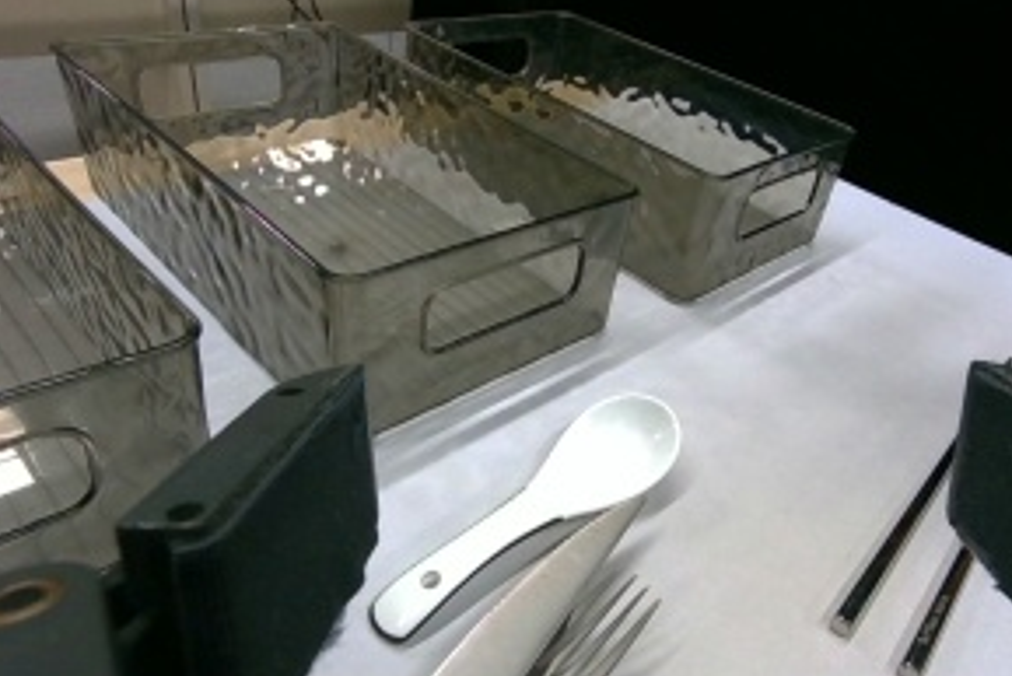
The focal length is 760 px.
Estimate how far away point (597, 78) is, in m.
0.591
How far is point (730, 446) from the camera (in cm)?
32.9
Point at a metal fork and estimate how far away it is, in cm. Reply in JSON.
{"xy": [576, 660], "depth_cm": 23.5}
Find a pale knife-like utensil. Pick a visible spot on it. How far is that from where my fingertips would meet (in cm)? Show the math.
Where the fingertips would meet: pixel (670, 401), depth: about 11.4 cm
Pale knife-like utensil: pixel (477, 674), depth: about 21.4 cm
Ahead = object depth - fingertip depth = 21.4 - 11.4 = 10.0 cm
Right of the fingertips: about -4.6 cm
Down from the fingertips: about 8.4 cm
Distance = sqrt(ahead^2 + right^2 + down^2) = sqrt(10.0^2 + (-4.6)^2 + 8.4^2) = 13.8 cm
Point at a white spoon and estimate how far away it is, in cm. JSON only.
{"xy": [614, 453], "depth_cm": 29.6}
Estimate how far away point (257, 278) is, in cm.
28.7
